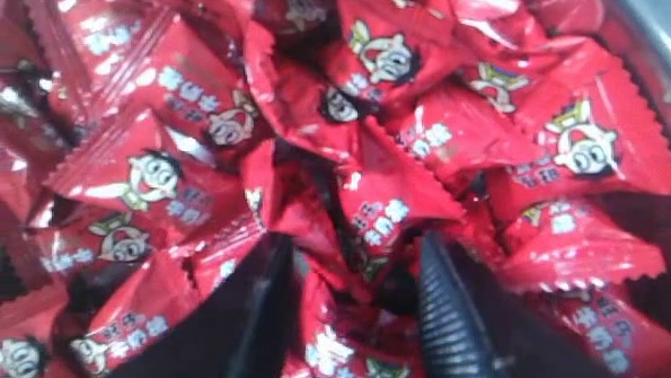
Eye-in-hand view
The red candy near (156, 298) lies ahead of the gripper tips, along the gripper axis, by 0.018 m.
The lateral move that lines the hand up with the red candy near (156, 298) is 0.051 m left.
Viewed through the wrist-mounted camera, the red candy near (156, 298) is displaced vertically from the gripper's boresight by 0.021 m down.
